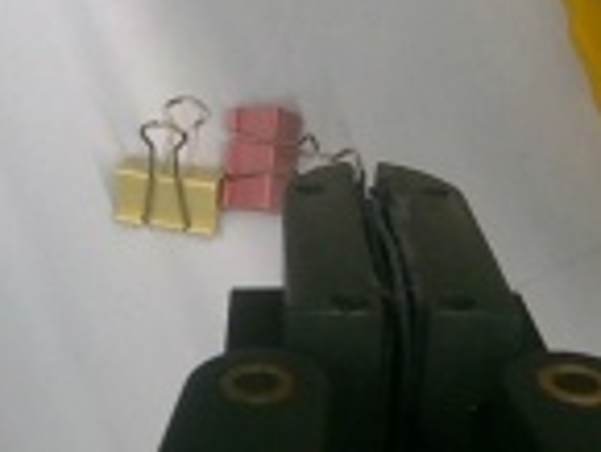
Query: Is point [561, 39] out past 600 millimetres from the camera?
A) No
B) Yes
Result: A) No
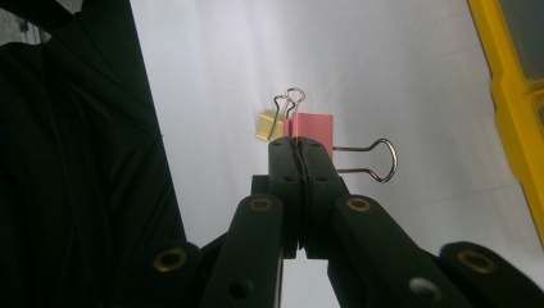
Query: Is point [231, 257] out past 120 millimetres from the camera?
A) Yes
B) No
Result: B) No
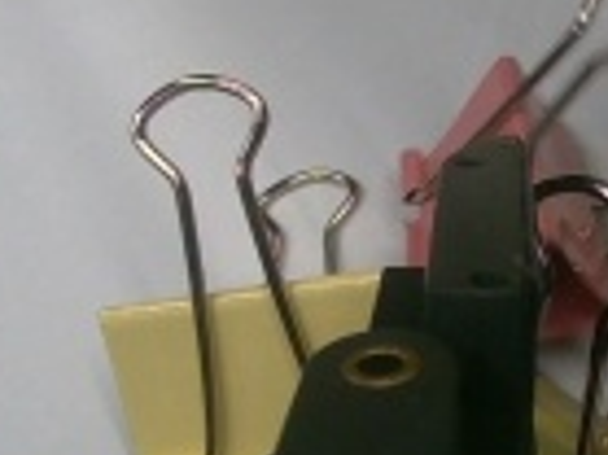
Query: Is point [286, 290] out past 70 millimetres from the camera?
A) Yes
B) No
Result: A) Yes
